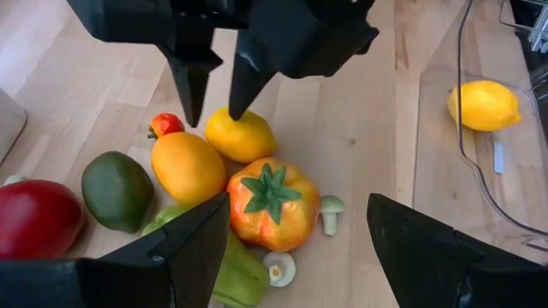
Are my finger tips less than 3 in off from the yellow lemon seen at (x=248, y=128)?
(a) Yes
(b) No
Answer: (b)
I'm trying to aim at the red apple seen at (x=35, y=217) — tell me the sideways and up/down shift.
(a) 7.6 in to the left / 2.3 in down
(b) 7.6 in to the right / 2.3 in down
(c) 7.6 in to the right / 2.3 in up
(d) 7.6 in to the left / 2.3 in up
Answer: (a)
For alignment with the orange pepper seen at (x=270, y=205), how should the TCP move across and up or down in its own frame?
(a) 0.6 in to the left / 2.1 in up
(b) 0.6 in to the left / 2.1 in down
Answer: (b)
Would the hand remain short of the red apple seen at (x=35, y=217) following a 1.3 in forward move along its axis?
(a) Yes
(b) No
Answer: (a)
left or right of the jaws: the green fruit seen at (x=117, y=190)
(a) right
(b) left
Answer: (b)
L/R offset to the orange oval fruit seen at (x=189, y=167) from the tips?
(a) 3.2 in to the right
(b) 3.2 in to the left
Answer: (b)
